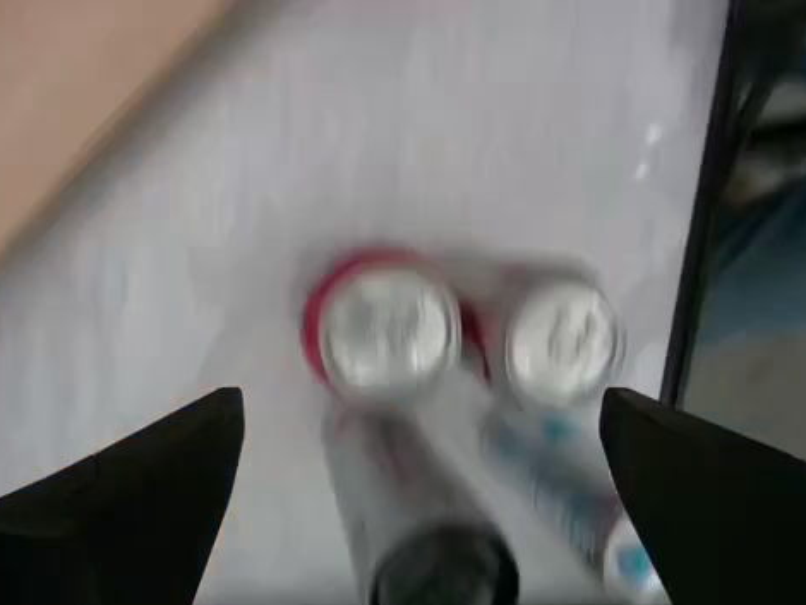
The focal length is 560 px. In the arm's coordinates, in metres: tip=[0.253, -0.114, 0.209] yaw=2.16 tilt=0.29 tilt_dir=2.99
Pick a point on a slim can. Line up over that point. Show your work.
Slim can: pixel (436, 568)
Spot straight below the gripper: (343, 330)
Error right in the image ≈ 0.029 m
Error up in the image ≈ -0.083 m
Image right, in the arm's axes = (cos(yaw), sin(yaw)) = (cos(2.16), sin(2.16)) = (-0.556, 0.831)
Image up, in the arm's axes = (-sin(yaw), cos(yaw)) = (-0.831, -0.556)
Move = error right * image right + error up * image up = 0.029 * (-0.556, 0.831) + (-0.083) * (-0.831, -0.556) = (0.053, 0.070) m
Target = tip + move = (0.253, -0.114) + (0.053, 0.070) = (0.306, -0.044) m
Length of the move = sqrt(0.053^2 + 0.070^2) = 0.088 m
Lined up to begin with (within 0.02 m)? 0.088 >= 0.02, so no
